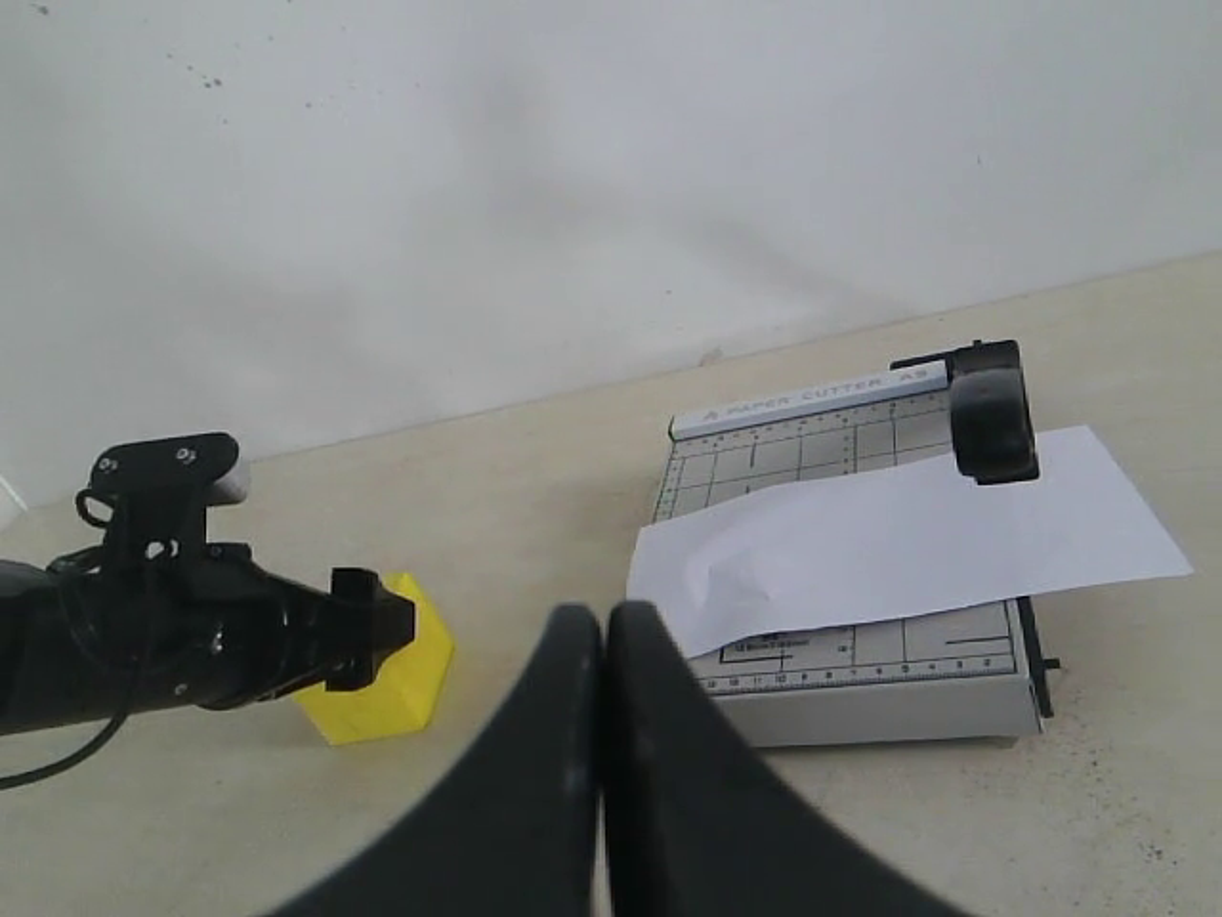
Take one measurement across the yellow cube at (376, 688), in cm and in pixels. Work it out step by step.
Physical size ≈ 8.8 cm
Edges: (332, 744), (436, 615)
Size in the image = √((436 - 332)² + (744 - 615)²) = 166 px
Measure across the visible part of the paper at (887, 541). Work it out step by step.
Physical size ≈ 23.3 cm
Edges: (629, 585), (1143, 499)
Size in the image = √((1143 - 629)² + (585 - 499)²) = 521 px
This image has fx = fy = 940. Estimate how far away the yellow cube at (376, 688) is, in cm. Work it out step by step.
Distance from the camera = focal length · physical size / size in the image = 940 · 8.8 / 166 = 49.8 cm
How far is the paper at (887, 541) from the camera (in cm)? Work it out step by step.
Distance from the camera = focal length · physical size / size in the image = 940 · 23.3 / 521 = 42.0 cm
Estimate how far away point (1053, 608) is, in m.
0.412
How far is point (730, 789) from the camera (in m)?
0.076
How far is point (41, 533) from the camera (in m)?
0.987
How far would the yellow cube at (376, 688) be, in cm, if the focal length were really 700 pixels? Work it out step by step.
Distance from the camera = focal length · physical size / size in the image = 700 · 8.8 / 166 = 37.1 cm
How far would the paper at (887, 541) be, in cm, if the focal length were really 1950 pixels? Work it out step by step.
Distance from the camera = focal length · physical size / size in the image = 1950 · 23.3 / 521 = 87.2 cm
